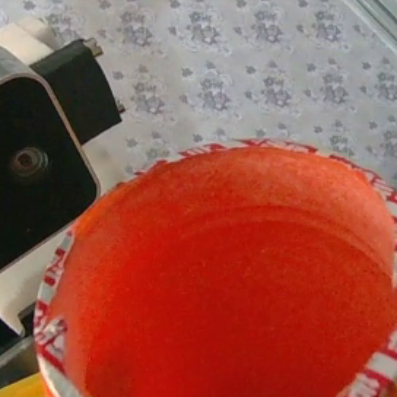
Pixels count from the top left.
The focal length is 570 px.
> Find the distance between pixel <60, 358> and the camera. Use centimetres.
approximately 6.0 centimetres
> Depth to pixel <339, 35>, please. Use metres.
approximately 0.775 metres
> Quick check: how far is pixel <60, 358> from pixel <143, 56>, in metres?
approximately 0.700 metres
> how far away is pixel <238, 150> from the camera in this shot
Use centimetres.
approximately 7.5 centimetres
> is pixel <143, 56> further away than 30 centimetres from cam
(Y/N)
Y
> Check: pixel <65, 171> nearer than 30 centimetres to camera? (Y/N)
Y
